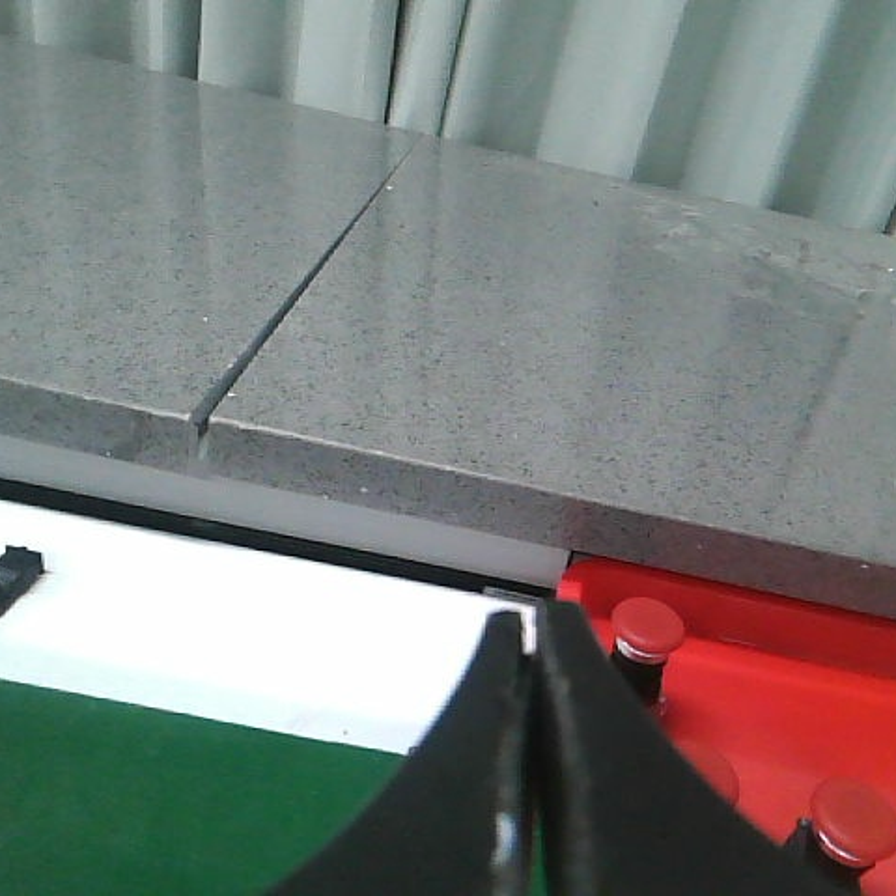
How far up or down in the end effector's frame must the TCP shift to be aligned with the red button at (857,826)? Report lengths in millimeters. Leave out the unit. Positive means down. 225
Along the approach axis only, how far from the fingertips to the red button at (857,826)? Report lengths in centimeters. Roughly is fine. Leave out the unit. 21
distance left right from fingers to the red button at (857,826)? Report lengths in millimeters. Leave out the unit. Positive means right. 135
